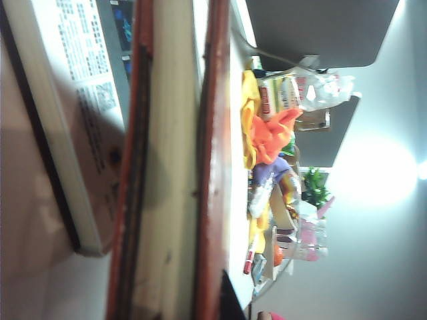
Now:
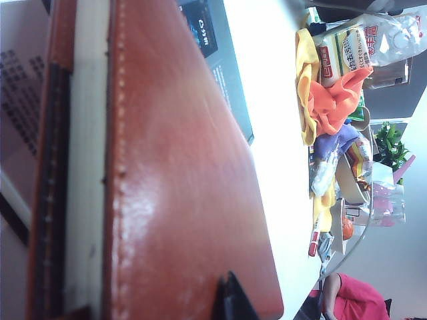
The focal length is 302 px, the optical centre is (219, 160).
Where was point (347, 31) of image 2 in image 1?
[283, 77]
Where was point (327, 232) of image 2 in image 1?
[261, 253]
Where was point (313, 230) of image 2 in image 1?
[249, 250]
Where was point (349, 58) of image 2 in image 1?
[283, 99]
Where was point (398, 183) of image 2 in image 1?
[321, 218]
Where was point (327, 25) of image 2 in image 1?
[266, 72]
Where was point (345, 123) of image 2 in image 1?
[279, 155]
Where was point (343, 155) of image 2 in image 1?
[276, 185]
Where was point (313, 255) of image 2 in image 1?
[247, 272]
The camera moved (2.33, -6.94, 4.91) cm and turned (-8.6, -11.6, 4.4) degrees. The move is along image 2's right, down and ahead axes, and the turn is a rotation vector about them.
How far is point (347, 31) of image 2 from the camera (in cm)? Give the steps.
Same point in image 1: (283, 77)
Lens distortion: small
Corrected for the turn = (283, 77) rotated by (8.6, 11.6, -4.4) degrees = (347, 10)
Shift in y = 10 − 31 = -21 px
Pixels from centre = 10 − 160 = -150 px
Depth = (focal length × move down − pixels from centre × move ahead) / shift = (302 × (-6.94) − (-150) × 4.91) / (-21) = (-2095.88 − (-736.5)) / (-21) = -1359.38 / (-21) = 64.7 cm
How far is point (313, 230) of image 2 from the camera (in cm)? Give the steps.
Same point in image 1: (249, 250)
Lens distortion: small
Corrected for the turn = (249, 250) rotated by (8.6, 11.6, -4.4) degrees = (316, 200)
Shift in y = 200 − 230 = -30 px
Pixels from centre = 200 − 160 = 40 px
Depth = (focal length × move down − pixels from centre × move ahead) / shift = (302 × (-6.94) − 40 × 4.91) / (-30) = (-2095.88 − 196.4) / (-30) = -2292.28 / (-30) = 76.4 cm
